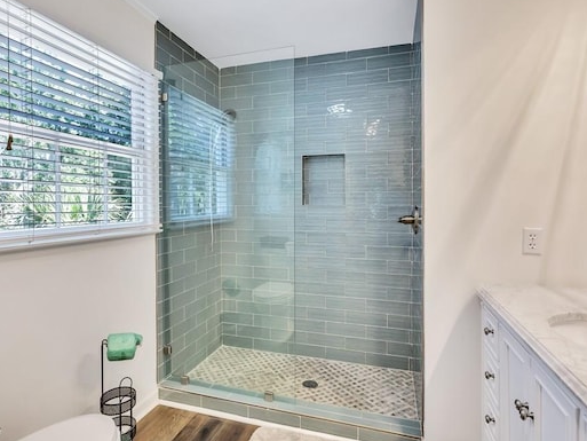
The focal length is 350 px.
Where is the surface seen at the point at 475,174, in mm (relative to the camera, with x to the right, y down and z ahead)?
(875, -223, 1749)

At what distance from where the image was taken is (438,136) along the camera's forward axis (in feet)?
5.87

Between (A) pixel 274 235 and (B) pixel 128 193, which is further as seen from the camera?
(A) pixel 274 235

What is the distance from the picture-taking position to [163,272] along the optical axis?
2398 mm

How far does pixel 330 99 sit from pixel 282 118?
0.61 meters

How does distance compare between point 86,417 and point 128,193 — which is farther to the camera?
point 128,193

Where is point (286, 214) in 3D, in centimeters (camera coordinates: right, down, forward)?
(-5, -4, 252)

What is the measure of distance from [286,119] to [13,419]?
2196 millimetres

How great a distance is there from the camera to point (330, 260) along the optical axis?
299cm

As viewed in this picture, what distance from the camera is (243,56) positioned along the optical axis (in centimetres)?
257

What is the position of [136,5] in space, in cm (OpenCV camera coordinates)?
(-95, -130, 204)

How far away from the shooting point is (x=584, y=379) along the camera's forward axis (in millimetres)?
788

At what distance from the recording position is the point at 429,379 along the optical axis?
6.07ft

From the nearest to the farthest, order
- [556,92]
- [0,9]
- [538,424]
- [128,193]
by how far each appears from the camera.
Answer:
[538,424] → [0,9] → [556,92] → [128,193]

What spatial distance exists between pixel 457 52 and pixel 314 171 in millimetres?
1440

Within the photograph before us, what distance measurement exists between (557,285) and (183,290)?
223 cm

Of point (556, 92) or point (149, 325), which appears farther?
point (149, 325)

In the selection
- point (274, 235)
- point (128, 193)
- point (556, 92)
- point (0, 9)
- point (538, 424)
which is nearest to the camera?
point (538, 424)

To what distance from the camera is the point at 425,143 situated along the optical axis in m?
1.81

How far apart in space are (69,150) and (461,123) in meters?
1.93

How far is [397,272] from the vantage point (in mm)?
2859

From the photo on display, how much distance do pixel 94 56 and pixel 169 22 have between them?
28.7 inches

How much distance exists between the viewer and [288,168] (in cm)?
249
